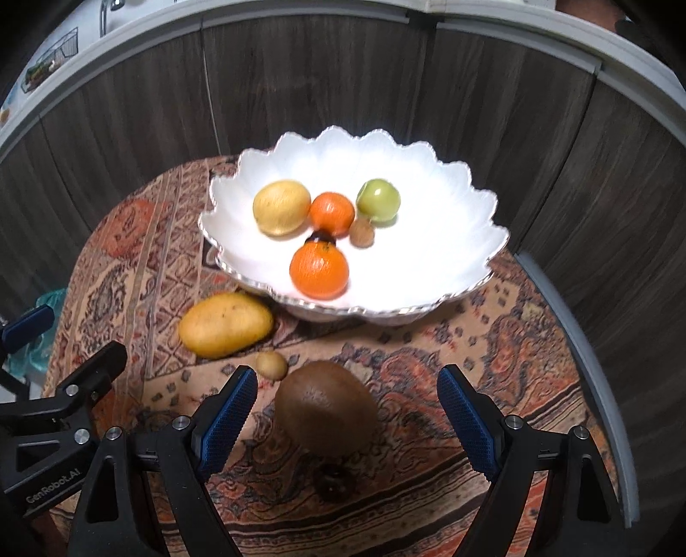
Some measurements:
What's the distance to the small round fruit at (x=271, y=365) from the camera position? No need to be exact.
The small round fruit at (x=271, y=365) is at a depth of 18cm.

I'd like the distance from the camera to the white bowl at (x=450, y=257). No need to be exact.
In this image, the depth of the white bowl at (x=450, y=257) is roughly 24cm.

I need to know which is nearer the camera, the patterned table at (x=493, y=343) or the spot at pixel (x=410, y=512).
Comparing how far the patterned table at (x=493, y=343) and the spot at pixel (x=410, y=512) are from the camera, the nearer is the spot at pixel (x=410, y=512).

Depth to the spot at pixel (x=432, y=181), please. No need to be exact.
As far as I can tell, the spot at pixel (x=432, y=181) is 29cm from the camera.

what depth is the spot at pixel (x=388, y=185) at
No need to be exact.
The spot at pixel (x=388, y=185) lies at roughly 25cm from the camera.

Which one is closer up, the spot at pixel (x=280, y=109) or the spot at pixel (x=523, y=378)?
Comparing the spot at pixel (x=280, y=109) with the spot at pixel (x=523, y=378), the nearer to the camera is the spot at pixel (x=523, y=378).

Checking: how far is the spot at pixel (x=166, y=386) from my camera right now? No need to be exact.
Seen from the camera, the spot at pixel (x=166, y=386) lies at a depth of 17cm.

